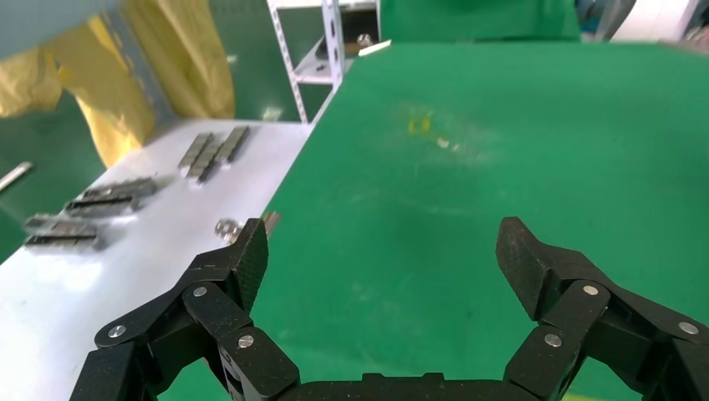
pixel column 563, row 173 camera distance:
46.3 centimeters.
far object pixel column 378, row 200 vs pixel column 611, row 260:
Pixel column 378, row 200.
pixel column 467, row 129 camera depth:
54.3 centimeters.
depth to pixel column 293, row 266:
40.6 centimeters.
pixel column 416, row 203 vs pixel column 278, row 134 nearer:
Pixel column 416, row 203.
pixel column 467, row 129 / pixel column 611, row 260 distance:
26.0 centimeters.
